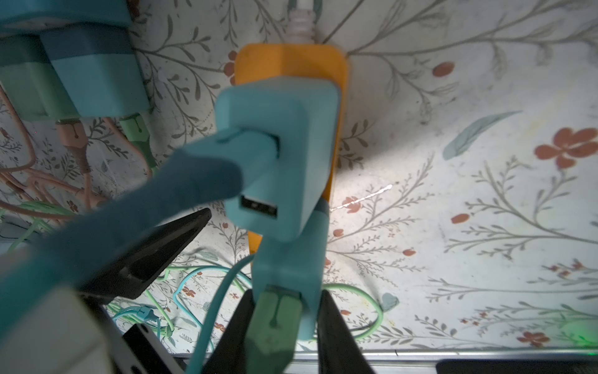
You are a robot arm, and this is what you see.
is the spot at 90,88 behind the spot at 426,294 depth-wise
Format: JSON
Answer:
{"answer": false}
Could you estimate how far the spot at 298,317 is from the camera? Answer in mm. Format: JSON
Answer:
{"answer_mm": 67}
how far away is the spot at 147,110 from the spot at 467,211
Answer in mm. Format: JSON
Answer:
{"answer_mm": 220}
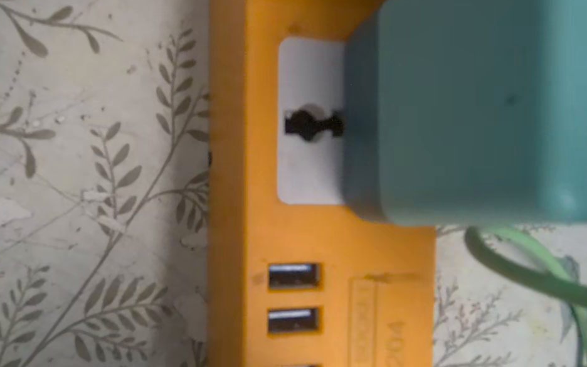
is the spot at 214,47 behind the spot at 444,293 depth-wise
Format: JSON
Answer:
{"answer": false}
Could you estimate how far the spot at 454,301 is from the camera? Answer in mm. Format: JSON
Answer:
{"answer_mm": 152}
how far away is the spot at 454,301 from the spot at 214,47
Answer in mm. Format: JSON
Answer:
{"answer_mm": 108}
